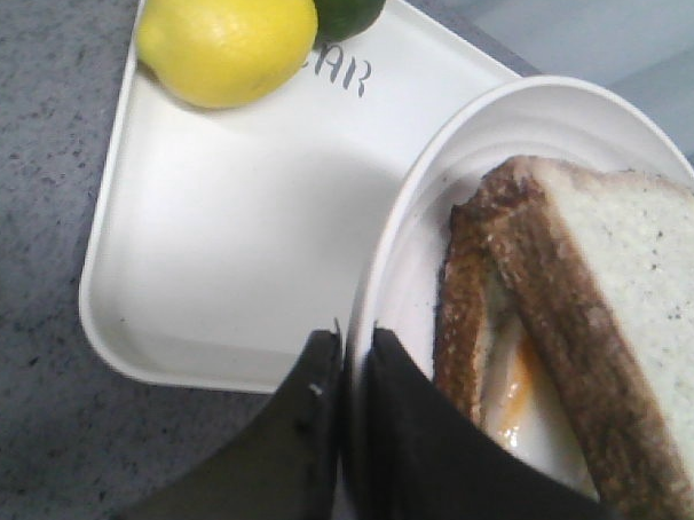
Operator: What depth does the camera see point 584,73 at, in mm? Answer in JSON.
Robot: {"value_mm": 555}
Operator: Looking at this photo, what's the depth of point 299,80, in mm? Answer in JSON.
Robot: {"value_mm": 323}
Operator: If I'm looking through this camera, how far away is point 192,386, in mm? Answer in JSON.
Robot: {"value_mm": 236}
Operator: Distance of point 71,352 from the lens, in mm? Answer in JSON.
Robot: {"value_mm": 212}
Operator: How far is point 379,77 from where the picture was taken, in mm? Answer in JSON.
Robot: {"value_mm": 370}
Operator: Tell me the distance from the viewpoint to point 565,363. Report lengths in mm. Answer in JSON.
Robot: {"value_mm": 154}
